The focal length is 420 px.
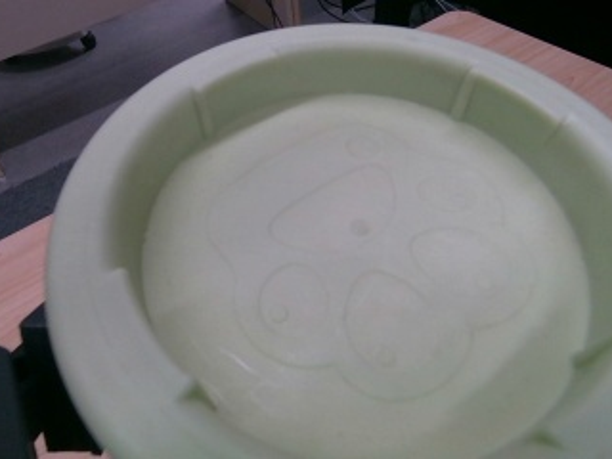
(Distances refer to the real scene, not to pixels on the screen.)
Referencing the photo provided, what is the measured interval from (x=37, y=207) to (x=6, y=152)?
0.339 metres

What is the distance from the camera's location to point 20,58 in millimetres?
1774

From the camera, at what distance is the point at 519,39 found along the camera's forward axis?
0.481m

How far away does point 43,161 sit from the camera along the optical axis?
4.427ft

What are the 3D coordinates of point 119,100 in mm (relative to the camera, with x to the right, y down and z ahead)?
(-700, -484, 1523)

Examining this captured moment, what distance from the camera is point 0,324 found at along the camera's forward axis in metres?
0.303

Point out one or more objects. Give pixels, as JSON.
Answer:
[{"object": "dish", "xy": [362, 259]}]

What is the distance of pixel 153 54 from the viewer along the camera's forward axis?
5.583 ft

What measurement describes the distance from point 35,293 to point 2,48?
1.239 metres

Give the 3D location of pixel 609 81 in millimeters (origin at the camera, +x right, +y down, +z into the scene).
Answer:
(302, -148, 423)

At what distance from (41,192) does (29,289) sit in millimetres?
1139

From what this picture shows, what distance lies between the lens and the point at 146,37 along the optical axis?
179.4cm

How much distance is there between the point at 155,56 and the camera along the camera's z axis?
168.6 cm

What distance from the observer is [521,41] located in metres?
0.478

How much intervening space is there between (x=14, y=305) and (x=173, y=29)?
1.813 meters
